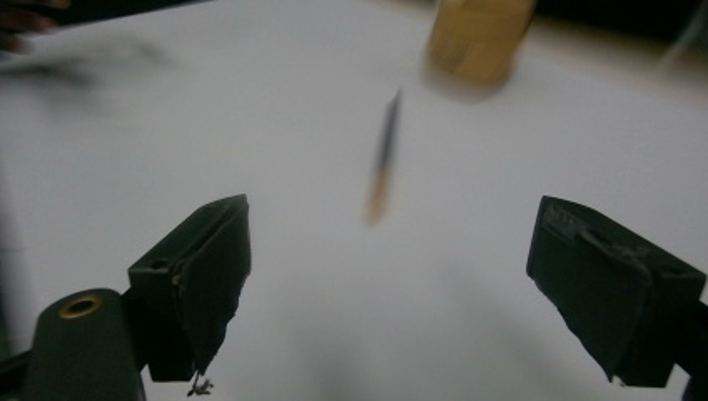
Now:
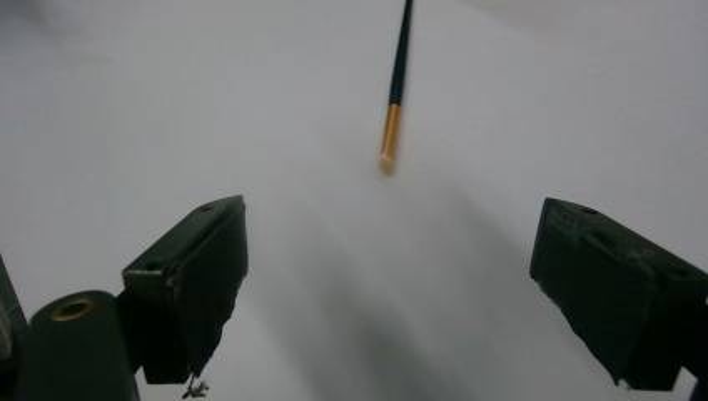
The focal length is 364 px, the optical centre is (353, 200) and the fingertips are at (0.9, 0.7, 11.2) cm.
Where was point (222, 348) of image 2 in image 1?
[226, 346]
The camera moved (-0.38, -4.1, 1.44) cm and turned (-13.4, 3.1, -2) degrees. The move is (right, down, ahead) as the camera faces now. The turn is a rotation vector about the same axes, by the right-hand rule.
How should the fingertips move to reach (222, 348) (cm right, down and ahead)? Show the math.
Match in image 1: (226, 346)
Lens distortion: small
Without the rotation = (226, 346) rotated by (13.4, -3.1, 2) degrees = (209, 251)
Parallax in y = 251 − 348 = -97 px
Pixels from centre = 251 − 200 = 51 px
Depth = (focal length × move down − pixels from centre × move ahead) ÷ parallax = (364 × (-4.1) − 51 × 1.44) ÷ (-97) = (-1492.4 − 73.44) ÷ (-97) = -1565.84 ÷ (-97) = 16.1 cm
Right of the camera = (x − centre x) × depth ÷ focal length = (222 − 353) × 16.1 ÷ 364 = -5.8 cm
Down from the camera = (y − centre y) × depth ÷ focal length = (348 − 200) × 16.1 ÷ 364 = 6.5 cm
Offset = (right, down, depth) − fingertips = (-5.8, 6.5, 16.1) − (0.9, 0.7, 11.2) = (-6.7, 5.8, 4.9) cm
Is that point where the fingertips would close? no
